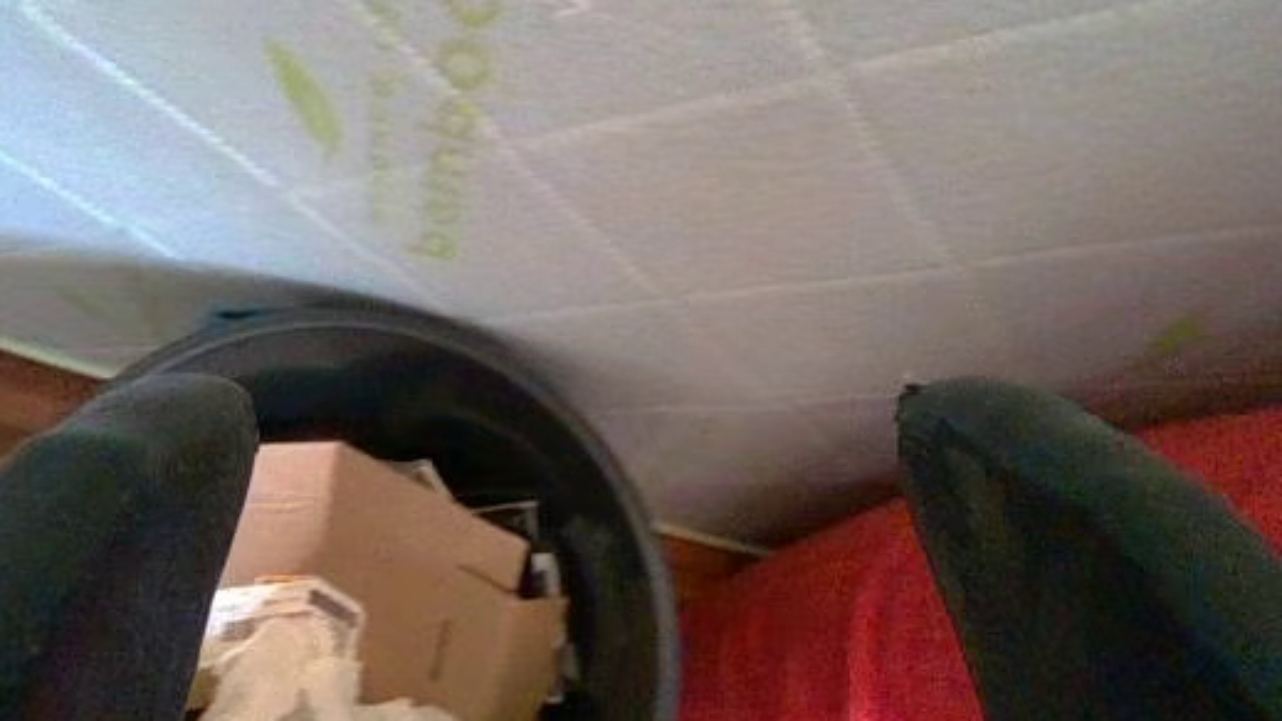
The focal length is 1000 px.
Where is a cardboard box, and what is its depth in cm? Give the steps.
Position in the image: (450, 640)
Opposite edges: (363, 657), (448, 498)
Span in pixels = √((448 − 363)² + (657 − 498)²) = 180 px
Actual span ≈ 9.7 cm
Depth = focal length × actual span ÷ span in pixels = 1000 × 9.7 ÷ 180 = 53.9 cm
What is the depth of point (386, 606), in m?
0.523
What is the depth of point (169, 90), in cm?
32.3
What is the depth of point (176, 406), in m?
0.087
